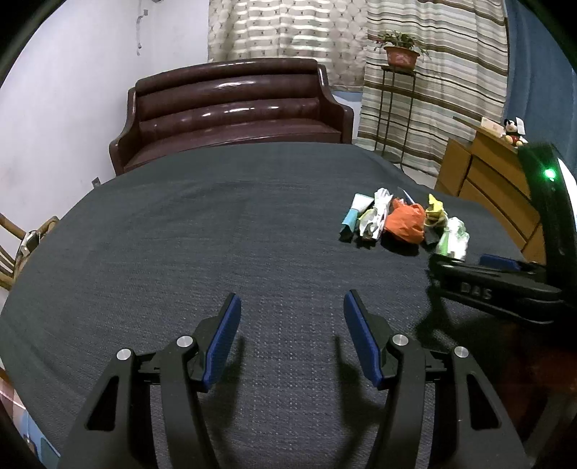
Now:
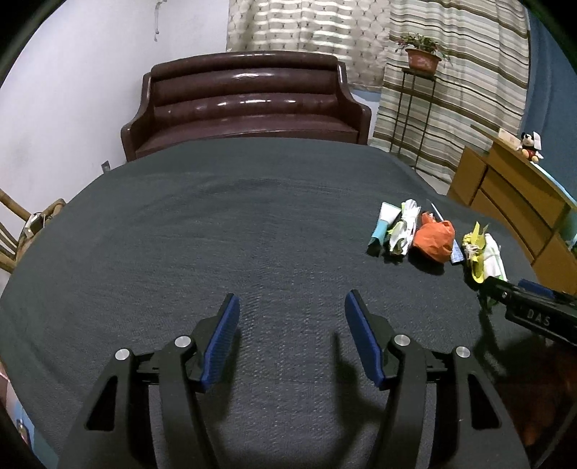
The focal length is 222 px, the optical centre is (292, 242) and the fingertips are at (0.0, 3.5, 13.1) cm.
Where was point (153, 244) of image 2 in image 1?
[141, 246]
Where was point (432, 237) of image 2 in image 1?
[401, 219]
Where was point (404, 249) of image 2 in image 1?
[374, 233]
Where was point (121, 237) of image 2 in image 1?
[112, 243]
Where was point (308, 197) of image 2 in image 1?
[282, 194]
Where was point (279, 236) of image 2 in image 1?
[253, 230]
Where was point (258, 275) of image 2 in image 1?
[233, 264]
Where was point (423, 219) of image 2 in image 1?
[394, 205]
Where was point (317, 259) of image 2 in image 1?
[289, 248]
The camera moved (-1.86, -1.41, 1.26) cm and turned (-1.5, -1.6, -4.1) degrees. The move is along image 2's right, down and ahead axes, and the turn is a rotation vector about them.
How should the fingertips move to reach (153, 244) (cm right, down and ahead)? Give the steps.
Same point in image 1: (141, 246)
Lens distortion: too large to triangulate
Estimated depth ~ 18.4 cm
Right of the camera ~ -13.5 cm
Down from the camera ~ 0.2 cm
Offset = (right, down, depth) - fingertips = (-13.5, 0.2, 18.4) - (0.0, 3.5, 13.1) = (-13.5, -3.3, 5.3) cm
Between the fingers? no
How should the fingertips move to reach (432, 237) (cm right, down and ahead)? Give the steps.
Same point in image 1: (401, 219)
Lens distortion: too large to triangulate
Estimated depth ~ 16.8 cm
Right of the camera ~ 12.4 cm
Down from the camera ~ -0.4 cm
Offset = (right, down, depth) - fingertips = (12.4, -0.4, 16.8) - (0.0, 3.5, 13.1) = (12.4, -3.9, 3.7) cm
Between the fingers? no
